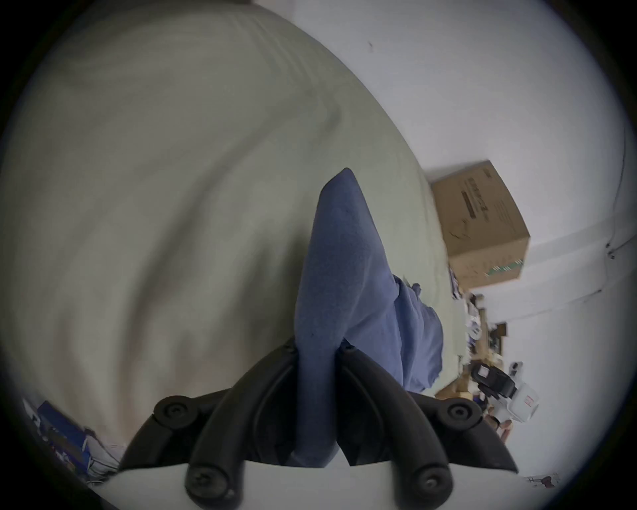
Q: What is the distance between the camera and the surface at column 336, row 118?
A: Approx. 27.3 centimetres.
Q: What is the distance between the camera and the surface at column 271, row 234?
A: Approx. 13.5 centimetres.
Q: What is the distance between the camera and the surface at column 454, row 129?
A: Approx. 73.0 centimetres.
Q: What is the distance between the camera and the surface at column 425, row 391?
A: Approx. 32.4 centimetres.
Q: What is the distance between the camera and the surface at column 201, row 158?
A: Approx. 10.3 centimetres.
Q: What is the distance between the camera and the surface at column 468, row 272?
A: Approx. 89.4 centimetres.
